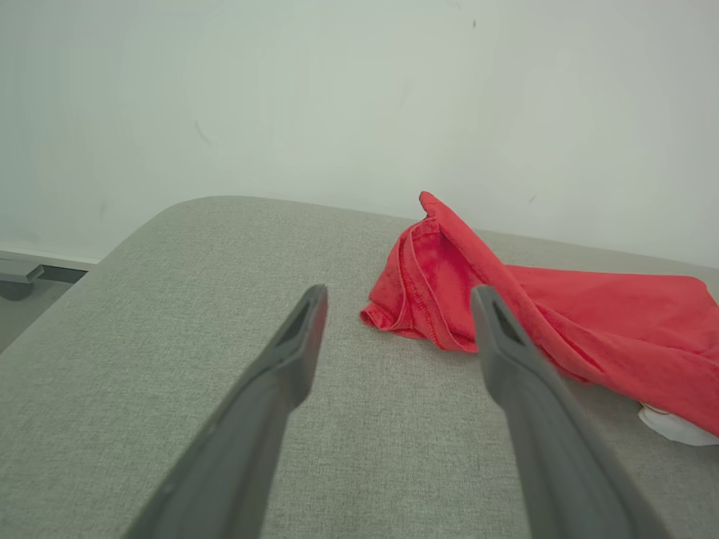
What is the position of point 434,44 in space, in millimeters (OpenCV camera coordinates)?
(109, -328, 511)

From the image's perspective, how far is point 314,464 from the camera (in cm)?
21.7

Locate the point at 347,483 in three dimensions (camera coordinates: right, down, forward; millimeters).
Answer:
(-7, 122, 210)

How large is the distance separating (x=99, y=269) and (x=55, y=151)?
1.444 feet

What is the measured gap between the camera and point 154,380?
25.5 centimetres

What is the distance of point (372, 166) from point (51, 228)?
2.070 feet

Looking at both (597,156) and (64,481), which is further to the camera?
(597,156)

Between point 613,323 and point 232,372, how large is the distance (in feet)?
0.990

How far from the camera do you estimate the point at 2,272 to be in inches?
28.15

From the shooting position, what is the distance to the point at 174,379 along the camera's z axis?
256 mm

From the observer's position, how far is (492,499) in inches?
8.10

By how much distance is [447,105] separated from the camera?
55.6 centimetres

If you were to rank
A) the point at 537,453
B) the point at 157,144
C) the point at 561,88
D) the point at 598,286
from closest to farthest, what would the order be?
the point at 537,453
the point at 598,286
the point at 561,88
the point at 157,144

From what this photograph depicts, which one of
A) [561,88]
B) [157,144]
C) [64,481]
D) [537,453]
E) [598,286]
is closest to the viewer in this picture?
[537,453]

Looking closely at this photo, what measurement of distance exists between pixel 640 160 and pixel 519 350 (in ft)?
2.333

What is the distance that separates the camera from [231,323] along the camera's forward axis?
0.297m

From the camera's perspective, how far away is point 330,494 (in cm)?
20.6

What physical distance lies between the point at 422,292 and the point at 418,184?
1.272 ft

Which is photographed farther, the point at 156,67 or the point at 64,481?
the point at 156,67

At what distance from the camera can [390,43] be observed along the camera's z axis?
515 mm

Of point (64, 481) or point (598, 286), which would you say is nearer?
point (64, 481)

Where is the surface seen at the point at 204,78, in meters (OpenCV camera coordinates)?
(-0.236, -0.290, 0.563)

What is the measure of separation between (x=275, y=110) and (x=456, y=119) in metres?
0.287
